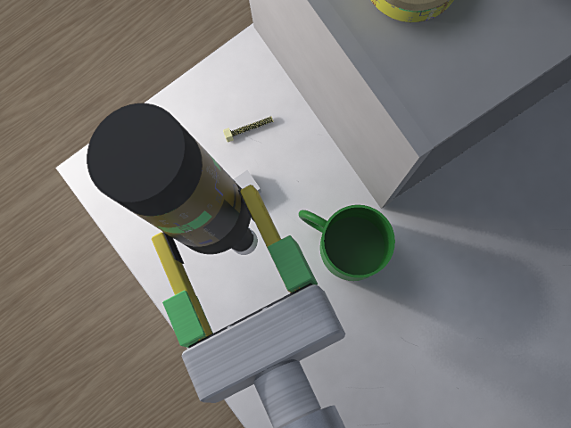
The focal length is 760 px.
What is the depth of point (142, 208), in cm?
56.0
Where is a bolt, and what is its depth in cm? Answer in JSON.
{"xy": [256, 124], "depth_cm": 98.9}
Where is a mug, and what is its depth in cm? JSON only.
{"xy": [353, 241], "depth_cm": 97.4}
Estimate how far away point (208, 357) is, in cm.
63.5
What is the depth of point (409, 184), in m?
0.970
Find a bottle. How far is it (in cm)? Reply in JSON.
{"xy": [169, 180], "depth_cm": 54.2}
